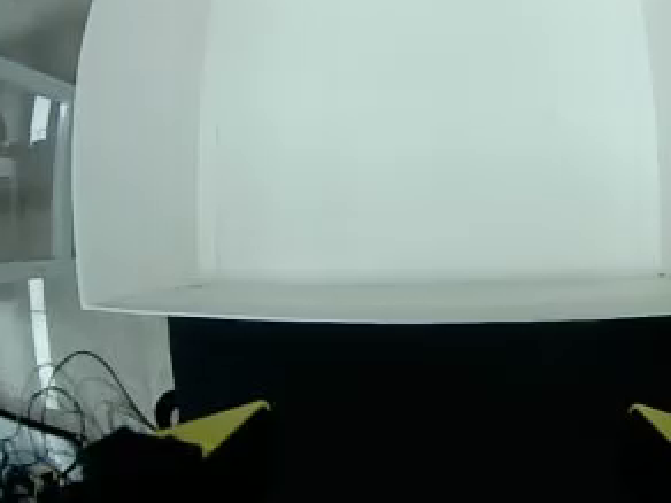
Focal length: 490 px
the point at [191, 97] or the point at [584, 51] farther away: the point at [191, 97]
the point at [44, 389] or the bare white floor seen at [421, 95] farther away: the point at [44, 389]
the point at [148, 336] or the point at [419, 178] farther away: the point at [148, 336]
the point at [465, 138] depth (from camera): 33.4 cm
